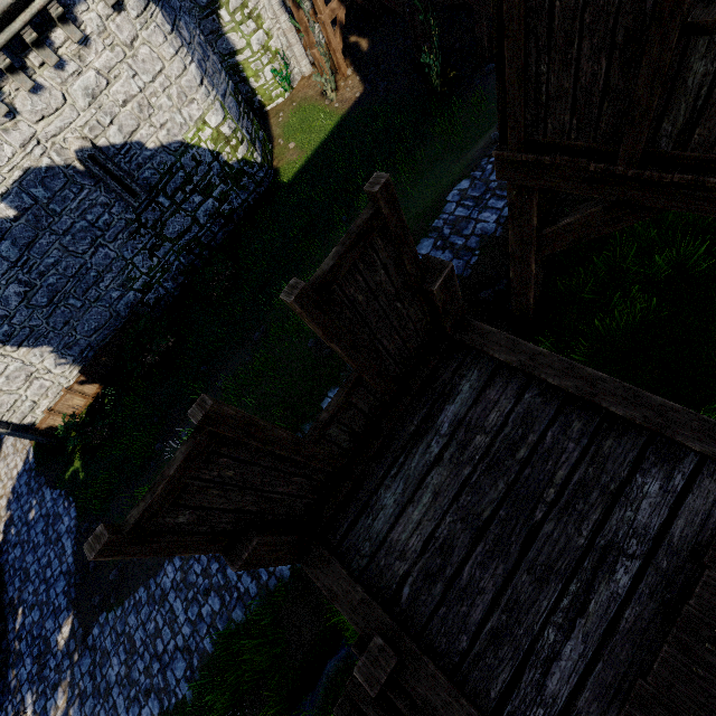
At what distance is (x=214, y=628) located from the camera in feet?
26.7

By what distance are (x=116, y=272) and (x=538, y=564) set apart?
15983mm

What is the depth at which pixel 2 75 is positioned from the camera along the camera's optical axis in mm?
9719

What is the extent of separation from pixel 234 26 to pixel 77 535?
73.0ft

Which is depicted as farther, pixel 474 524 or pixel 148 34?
pixel 148 34

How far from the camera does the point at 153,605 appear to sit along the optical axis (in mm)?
9266

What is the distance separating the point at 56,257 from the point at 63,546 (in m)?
9.81

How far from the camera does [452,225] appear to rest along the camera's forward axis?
7957 mm

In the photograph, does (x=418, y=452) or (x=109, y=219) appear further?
(x=109, y=219)

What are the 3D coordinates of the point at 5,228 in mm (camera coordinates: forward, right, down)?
(11023, -10868, -3979)

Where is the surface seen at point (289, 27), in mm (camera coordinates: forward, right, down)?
(17609, -3384, -16261)

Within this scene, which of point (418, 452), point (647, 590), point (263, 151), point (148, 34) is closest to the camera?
point (647, 590)

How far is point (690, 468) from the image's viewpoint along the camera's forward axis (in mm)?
2979

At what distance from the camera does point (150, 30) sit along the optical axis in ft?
37.6

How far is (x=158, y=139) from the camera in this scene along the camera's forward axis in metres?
12.9

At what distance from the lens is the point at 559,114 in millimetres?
2996

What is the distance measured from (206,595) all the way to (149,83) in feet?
51.3

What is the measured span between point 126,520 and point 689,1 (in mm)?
4494

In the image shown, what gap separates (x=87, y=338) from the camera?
1398 centimetres

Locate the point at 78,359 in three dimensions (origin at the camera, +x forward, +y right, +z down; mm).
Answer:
(14078, -10977, 66)

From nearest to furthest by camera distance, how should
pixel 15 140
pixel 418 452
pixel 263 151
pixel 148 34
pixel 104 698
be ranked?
pixel 418 452
pixel 104 698
pixel 15 140
pixel 148 34
pixel 263 151

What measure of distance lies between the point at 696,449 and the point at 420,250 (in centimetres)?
629

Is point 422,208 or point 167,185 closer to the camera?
point 422,208
